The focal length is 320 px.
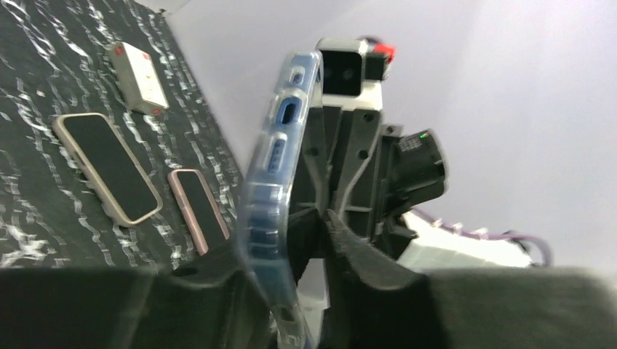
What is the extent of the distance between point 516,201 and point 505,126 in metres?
0.164

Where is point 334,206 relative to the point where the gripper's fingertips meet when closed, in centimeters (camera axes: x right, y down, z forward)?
(2.1, -0.1, 3.5)

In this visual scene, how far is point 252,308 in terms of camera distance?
8.3cm

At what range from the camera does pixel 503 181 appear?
2.197 ft

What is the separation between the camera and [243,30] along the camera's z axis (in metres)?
0.755

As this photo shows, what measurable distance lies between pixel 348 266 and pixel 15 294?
64 millimetres

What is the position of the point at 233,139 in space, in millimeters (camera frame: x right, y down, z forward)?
(-172, -93, 776)

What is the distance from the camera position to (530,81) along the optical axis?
624mm

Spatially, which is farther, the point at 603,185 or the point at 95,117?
the point at 603,185

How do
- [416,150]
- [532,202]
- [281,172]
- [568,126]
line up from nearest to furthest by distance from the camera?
[281,172]
[416,150]
[568,126]
[532,202]

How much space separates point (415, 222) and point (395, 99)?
1.304ft

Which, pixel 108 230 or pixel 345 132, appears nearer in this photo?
pixel 345 132

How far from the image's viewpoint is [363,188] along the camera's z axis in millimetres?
234

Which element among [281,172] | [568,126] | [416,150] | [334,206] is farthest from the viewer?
[568,126]

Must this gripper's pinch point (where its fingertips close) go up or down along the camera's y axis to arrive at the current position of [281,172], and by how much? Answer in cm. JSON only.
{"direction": "up", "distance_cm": 1.9}

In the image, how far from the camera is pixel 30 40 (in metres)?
0.381

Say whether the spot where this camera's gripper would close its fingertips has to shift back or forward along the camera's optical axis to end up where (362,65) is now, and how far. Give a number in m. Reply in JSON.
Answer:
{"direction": "forward", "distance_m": 0.098}

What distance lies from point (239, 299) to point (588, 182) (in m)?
0.824

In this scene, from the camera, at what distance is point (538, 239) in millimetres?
675

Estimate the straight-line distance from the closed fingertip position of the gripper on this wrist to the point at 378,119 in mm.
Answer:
120

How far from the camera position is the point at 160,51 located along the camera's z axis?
2.171ft

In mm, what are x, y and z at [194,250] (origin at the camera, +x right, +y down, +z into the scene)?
(-166, 112, 482)

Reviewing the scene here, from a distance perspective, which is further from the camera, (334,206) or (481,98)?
(481,98)

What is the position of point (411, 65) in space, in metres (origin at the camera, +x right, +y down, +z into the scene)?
(0.235, -0.242, 0.677)

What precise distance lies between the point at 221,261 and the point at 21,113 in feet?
1.252

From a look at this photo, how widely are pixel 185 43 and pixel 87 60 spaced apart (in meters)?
0.356

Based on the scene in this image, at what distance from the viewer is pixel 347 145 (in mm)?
227
